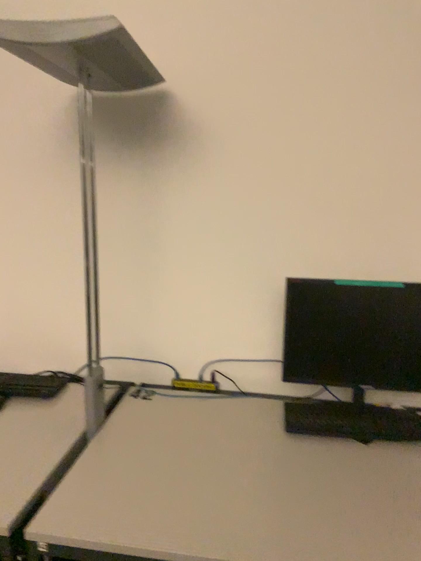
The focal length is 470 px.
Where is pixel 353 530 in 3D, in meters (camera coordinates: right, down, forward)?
(0.34, 0.61, 1.11)

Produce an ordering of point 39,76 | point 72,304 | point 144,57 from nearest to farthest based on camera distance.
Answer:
point 144,57 < point 39,76 < point 72,304

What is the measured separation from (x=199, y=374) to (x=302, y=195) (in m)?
0.84

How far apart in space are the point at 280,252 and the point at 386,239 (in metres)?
0.39

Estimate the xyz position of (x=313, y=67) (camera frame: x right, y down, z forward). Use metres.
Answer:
(0.36, -0.72, 1.63)

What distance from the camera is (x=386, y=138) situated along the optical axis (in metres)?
1.65

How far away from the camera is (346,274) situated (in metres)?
1.76

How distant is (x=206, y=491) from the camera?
1.24m

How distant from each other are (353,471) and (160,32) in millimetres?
1594

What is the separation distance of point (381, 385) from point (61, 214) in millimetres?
1368

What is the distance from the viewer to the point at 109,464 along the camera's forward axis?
134 cm

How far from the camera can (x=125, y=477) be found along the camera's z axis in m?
1.29

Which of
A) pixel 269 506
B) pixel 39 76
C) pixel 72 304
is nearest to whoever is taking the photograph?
pixel 269 506

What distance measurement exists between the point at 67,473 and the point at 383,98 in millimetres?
1569

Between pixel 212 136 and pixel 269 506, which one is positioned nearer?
pixel 269 506

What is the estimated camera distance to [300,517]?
1.15 meters

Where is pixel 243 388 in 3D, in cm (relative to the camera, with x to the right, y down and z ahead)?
(14, 46, 191)

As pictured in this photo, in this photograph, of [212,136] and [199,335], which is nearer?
[212,136]

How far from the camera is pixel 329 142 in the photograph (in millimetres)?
1679

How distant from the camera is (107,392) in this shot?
1849 mm

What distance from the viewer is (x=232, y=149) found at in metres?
1.74

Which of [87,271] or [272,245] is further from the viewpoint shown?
[87,271]

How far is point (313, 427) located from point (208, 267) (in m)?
0.71
